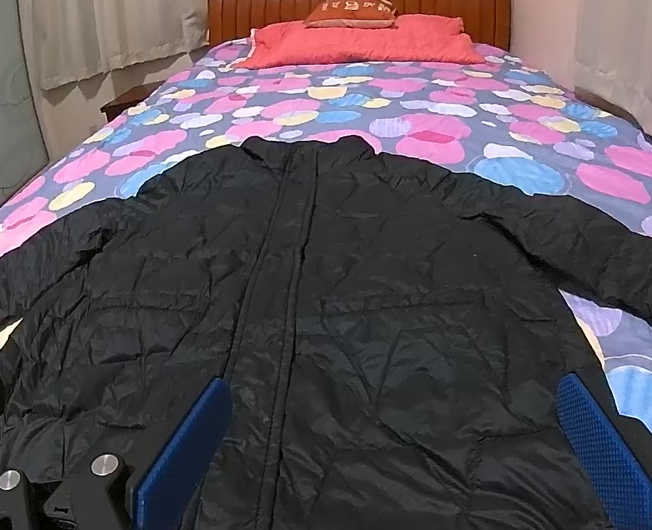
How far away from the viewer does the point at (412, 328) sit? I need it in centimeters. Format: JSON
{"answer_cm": 31}

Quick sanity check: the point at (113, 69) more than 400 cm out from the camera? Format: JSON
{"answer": false}

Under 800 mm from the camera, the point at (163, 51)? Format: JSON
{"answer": false}

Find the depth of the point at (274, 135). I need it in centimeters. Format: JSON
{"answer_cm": 75}

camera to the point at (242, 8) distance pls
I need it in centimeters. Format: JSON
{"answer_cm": 164}

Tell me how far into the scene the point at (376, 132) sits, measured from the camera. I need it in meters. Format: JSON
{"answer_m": 0.72}

